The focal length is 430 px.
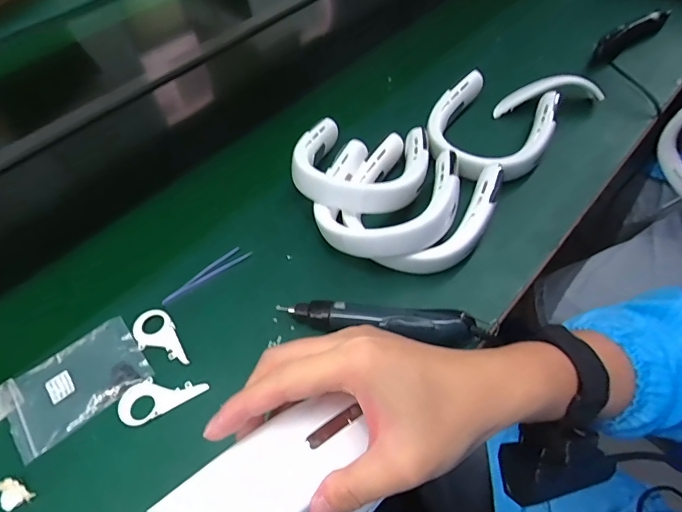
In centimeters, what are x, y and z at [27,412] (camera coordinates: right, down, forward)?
(-35.5, 17.7, 48.7)

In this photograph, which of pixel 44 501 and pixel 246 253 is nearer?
pixel 44 501

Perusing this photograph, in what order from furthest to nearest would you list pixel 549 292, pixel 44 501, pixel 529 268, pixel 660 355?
pixel 549 292, pixel 529 268, pixel 44 501, pixel 660 355

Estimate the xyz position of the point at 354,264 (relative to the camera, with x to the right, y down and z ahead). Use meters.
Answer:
(0.019, 0.011, 0.578)

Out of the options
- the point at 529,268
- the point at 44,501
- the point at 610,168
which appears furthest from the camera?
the point at 610,168

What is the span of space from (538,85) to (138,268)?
72.0 centimetres

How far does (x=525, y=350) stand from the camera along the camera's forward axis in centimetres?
26.2

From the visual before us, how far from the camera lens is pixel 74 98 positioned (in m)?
1.409

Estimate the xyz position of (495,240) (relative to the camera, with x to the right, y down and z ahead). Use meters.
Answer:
(0.213, -0.022, 0.593)

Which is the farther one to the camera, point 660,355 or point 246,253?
point 246,253

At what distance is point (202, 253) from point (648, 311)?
50.7 centimetres

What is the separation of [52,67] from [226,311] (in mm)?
1224

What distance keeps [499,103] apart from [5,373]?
34.00 inches

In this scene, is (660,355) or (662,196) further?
(662,196)

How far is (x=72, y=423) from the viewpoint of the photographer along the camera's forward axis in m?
0.476

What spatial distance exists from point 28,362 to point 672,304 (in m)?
0.664

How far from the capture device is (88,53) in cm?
135.2

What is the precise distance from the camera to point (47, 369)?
51.5 cm

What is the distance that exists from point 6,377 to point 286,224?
386 mm

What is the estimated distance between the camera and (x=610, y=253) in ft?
2.951

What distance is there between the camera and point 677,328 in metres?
0.288

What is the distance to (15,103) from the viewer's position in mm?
1275

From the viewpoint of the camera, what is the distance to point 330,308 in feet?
1.671
